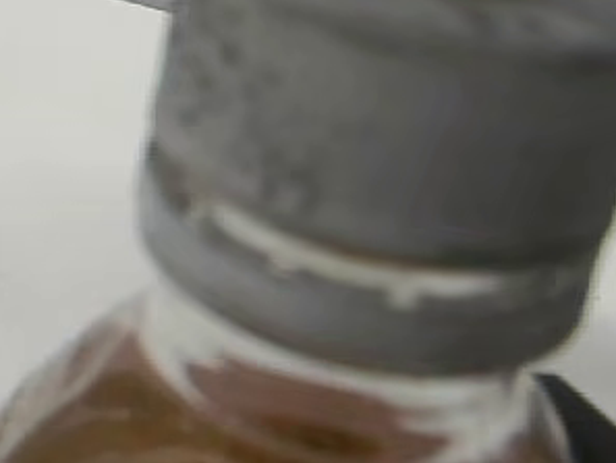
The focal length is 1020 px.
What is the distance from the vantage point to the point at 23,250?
1.345 ft

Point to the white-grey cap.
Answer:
(403,121)

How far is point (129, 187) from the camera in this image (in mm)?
471

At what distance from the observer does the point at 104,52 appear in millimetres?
607

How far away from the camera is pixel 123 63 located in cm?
59.9

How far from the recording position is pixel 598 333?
0.441 m

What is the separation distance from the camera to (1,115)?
51.1cm

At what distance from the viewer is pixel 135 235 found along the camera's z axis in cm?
43.6

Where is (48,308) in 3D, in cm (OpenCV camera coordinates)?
(-9.7, 2.9, 37.9)

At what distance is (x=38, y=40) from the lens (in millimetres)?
605
